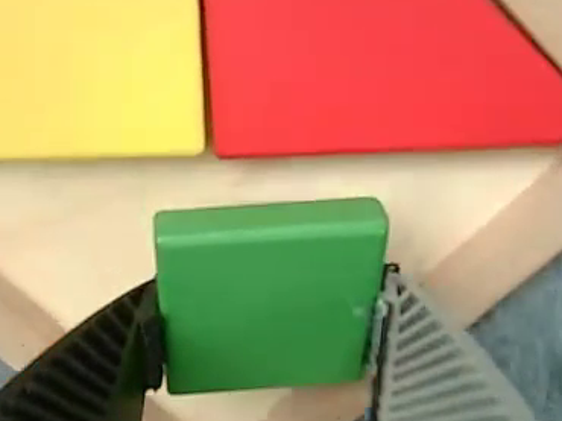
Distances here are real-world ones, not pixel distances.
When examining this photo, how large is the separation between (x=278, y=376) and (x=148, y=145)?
0.05m

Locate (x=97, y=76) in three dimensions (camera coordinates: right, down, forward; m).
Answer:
(-0.031, -0.023, 0.114)

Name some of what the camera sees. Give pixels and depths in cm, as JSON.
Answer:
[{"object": "green square", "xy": [269, 291], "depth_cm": 11.5}]

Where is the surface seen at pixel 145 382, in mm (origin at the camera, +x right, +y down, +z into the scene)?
(-23, 29, 115)

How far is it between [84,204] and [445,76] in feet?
0.23

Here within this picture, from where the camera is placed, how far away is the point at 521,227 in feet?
0.42

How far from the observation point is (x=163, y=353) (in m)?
0.12

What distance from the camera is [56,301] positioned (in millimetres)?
138

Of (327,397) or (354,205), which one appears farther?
(327,397)

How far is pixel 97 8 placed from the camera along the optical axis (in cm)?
11.1

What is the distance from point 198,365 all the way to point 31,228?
0.142ft

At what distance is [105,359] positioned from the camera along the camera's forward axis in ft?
0.34

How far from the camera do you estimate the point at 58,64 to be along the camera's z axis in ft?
0.37

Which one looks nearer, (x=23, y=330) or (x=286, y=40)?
(x=286, y=40)

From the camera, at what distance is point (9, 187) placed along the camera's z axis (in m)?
0.13

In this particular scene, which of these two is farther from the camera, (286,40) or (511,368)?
(511,368)

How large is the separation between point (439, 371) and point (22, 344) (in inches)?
3.21

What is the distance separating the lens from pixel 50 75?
114mm
